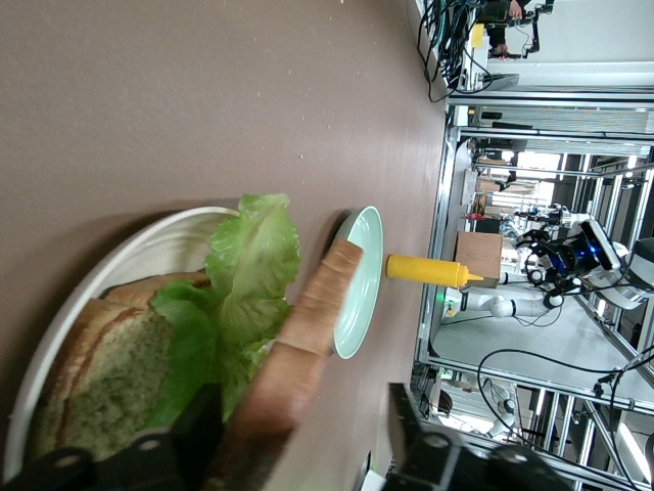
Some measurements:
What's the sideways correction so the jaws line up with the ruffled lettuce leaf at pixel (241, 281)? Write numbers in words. Left: four centimetres
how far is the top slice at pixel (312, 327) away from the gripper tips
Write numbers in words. Three centimetres
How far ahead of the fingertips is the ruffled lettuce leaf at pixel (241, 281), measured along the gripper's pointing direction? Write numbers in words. Six centimetres
